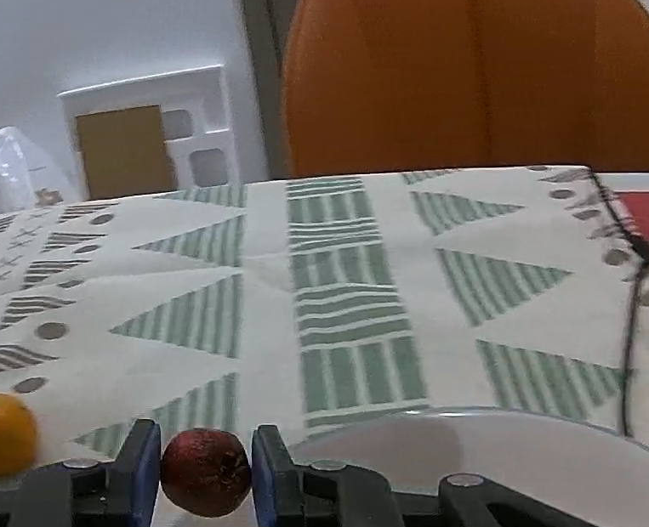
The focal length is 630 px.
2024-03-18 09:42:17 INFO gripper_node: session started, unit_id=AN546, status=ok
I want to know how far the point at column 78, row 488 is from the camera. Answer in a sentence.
The camera's distance to the point at column 78, row 488 comes out to 3.4 inches.
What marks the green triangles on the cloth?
They are filled with lighter and darker green stripes.
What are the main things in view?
A gripper, a small round fruit, a plate, a tablecloth, a chair back, a cable and part of an orange object
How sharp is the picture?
Somewhat soft and grainy
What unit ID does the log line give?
The log line gives the unit ID as AN546.
